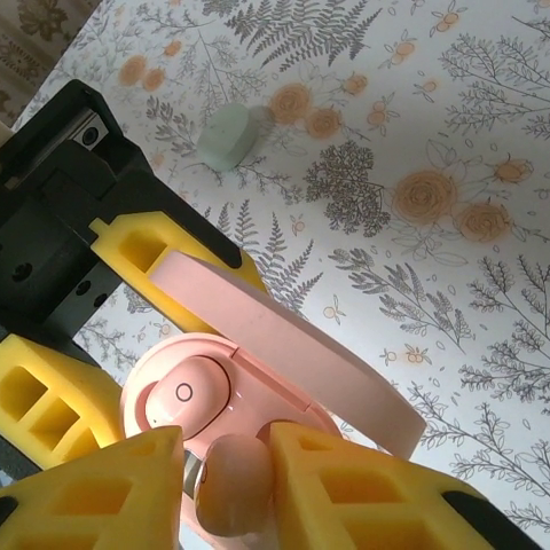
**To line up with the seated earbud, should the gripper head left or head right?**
left

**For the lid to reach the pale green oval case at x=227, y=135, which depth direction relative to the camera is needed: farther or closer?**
farther

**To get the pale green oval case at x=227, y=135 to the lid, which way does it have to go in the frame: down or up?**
down

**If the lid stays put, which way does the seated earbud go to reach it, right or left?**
right

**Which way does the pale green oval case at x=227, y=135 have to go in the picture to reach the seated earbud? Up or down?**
down

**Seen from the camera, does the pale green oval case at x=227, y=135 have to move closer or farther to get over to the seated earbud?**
closer

